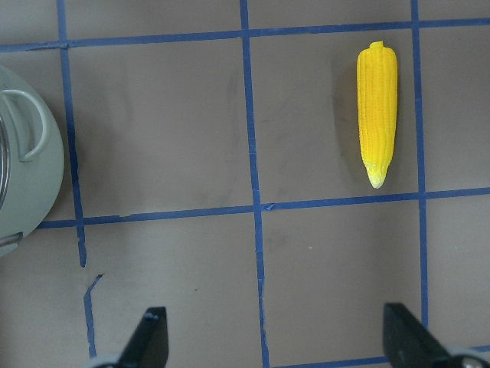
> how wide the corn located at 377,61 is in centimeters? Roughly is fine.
5cm
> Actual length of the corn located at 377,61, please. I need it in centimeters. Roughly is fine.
19cm
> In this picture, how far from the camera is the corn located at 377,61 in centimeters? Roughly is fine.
44cm
